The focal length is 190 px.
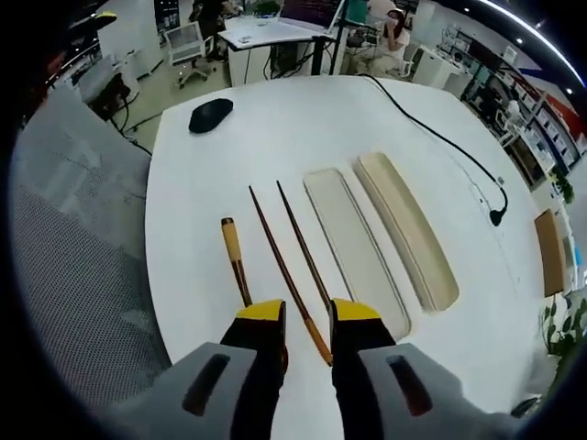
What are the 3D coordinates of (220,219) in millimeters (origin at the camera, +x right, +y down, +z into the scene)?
(-105, 4, 236)

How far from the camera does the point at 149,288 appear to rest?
193 mm

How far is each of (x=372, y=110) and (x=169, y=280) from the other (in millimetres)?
517

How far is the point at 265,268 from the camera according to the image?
0.700 feet

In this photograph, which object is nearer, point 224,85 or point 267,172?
point 267,172

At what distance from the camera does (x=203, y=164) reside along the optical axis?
0.908ft

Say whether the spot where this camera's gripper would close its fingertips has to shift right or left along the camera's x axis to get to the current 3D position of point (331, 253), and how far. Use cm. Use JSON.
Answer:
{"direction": "right", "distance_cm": 2.5}

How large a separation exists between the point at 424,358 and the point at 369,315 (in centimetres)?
4.0

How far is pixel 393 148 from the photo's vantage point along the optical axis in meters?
0.330

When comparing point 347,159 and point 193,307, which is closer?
point 193,307

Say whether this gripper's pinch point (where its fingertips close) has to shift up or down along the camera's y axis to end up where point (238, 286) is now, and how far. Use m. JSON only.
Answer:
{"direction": "down", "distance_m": 0.024}

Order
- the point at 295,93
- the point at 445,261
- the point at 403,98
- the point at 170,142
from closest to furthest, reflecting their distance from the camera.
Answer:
the point at 445,261
the point at 170,142
the point at 295,93
the point at 403,98

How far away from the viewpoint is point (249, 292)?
0.198 meters

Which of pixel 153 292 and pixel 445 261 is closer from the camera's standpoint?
pixel 153 292

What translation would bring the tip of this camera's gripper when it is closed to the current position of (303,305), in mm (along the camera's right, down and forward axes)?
(-10, 43, 69)

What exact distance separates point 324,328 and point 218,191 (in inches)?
8.86

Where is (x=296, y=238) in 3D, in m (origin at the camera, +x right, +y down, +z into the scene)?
(-0.006, 0.027, 0.233)

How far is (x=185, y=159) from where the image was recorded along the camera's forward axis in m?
0.280

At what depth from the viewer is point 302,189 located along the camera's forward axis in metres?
0.266

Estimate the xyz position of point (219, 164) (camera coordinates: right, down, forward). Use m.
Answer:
(-0.129, -0.082, 0.278)

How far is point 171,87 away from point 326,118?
387.9 centimetres

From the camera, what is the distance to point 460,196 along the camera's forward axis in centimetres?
29.8

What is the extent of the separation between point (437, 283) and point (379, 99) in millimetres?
471

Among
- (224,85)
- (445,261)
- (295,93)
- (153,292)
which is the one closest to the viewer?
(153,292)

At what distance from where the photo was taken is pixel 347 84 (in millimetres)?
450

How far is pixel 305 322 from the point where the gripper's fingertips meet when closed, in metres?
0.086

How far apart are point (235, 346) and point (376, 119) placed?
457mm
